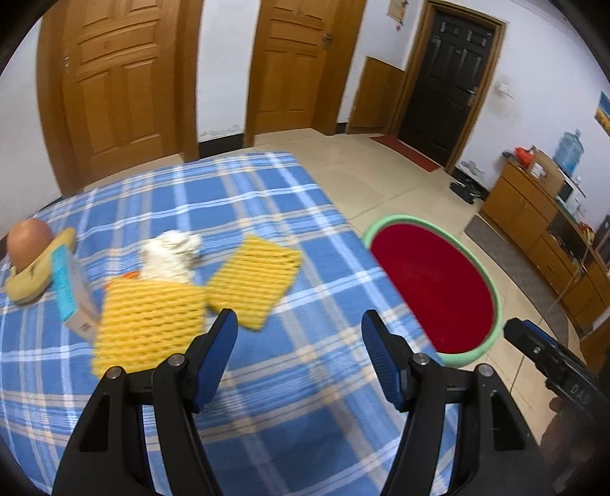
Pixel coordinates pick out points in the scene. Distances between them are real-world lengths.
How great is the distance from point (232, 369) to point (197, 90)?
59.41 inches

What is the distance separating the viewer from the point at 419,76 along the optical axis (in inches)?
75.99

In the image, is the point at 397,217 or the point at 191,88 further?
the point at 191,88

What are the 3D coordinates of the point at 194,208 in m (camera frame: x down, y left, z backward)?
(-0.053, 0.129, -0.257)

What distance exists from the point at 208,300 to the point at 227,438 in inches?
4.18

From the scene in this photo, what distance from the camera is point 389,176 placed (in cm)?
168.7

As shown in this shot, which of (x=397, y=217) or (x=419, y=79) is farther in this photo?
(x=419, y=79)

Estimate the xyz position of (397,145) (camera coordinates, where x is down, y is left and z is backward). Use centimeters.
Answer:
(-122.6, -108.9, -233.8)

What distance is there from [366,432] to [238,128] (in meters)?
1.743

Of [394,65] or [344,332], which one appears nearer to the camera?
[344,332]

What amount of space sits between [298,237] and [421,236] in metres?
0.242

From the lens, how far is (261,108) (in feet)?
5.447

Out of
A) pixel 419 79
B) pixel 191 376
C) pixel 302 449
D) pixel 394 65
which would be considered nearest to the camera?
pixel 191 376

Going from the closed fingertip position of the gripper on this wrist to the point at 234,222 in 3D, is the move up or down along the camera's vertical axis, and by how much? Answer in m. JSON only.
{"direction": "up", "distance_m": 0.068}

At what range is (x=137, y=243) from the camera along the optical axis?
208 millimetres

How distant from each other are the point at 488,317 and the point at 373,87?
2477mm

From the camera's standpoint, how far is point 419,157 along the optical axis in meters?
2.235

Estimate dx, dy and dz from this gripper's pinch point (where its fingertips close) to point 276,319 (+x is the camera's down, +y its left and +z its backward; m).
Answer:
(0.020, 0.021, -0.056)

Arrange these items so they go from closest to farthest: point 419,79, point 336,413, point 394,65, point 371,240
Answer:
point 336,413 → point 371,240 → point 394,65 → point 419,79

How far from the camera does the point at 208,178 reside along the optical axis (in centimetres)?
30.2

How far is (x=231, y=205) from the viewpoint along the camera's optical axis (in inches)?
10.61

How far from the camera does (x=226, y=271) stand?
18.9cm

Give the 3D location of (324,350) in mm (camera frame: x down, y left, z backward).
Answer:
(78, -18, -175)

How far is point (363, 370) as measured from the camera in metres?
0.166

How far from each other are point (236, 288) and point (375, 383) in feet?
0.445

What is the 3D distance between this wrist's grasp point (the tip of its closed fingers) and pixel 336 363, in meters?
0.070

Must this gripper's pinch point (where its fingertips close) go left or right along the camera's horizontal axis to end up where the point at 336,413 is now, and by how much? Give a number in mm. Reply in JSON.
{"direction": "right", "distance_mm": 26}
